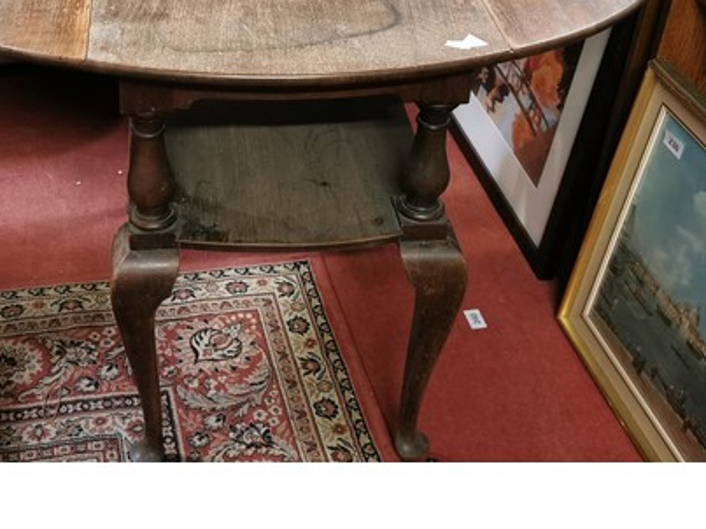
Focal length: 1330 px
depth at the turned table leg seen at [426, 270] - 188cm
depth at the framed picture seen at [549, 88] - 234cm
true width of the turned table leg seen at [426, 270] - 8cm
